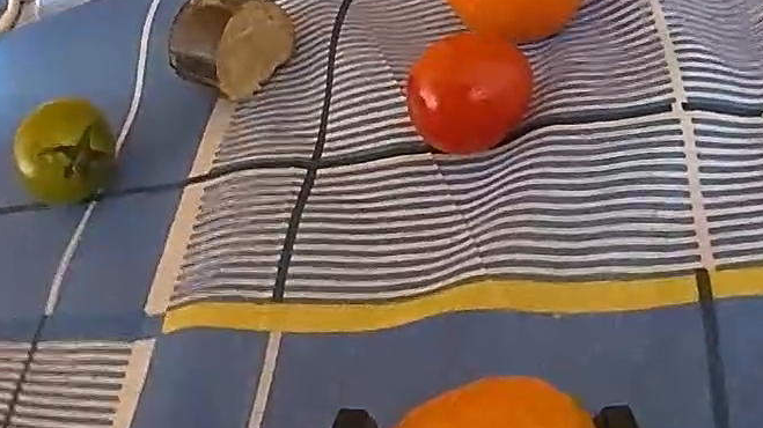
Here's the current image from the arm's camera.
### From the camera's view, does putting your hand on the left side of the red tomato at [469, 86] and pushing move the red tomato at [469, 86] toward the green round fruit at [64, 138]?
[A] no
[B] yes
[A] no

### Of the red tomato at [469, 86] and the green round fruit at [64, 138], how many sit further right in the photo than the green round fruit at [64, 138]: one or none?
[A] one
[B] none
[A] one

